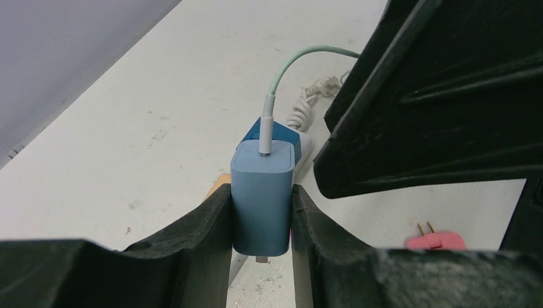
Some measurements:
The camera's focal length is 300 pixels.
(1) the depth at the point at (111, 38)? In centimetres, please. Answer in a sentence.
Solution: From the lens, the point at (111, 38) is about 60.1 cm away.
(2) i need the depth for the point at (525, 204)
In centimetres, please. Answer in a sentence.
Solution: In camera coordinates, the point at (525, 204) has a depth of 36.6 cm.
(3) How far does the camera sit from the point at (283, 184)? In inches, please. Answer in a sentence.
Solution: The camera sees the point at (283, 184) at a depth of 4.8 in.
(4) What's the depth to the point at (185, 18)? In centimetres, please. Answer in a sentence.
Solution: In camera coordinates, the point at (185, 18) has a depth of 62.5 cm.
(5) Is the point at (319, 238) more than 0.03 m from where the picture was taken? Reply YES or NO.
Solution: YES.
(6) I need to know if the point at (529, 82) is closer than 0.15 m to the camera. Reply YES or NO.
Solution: YES.
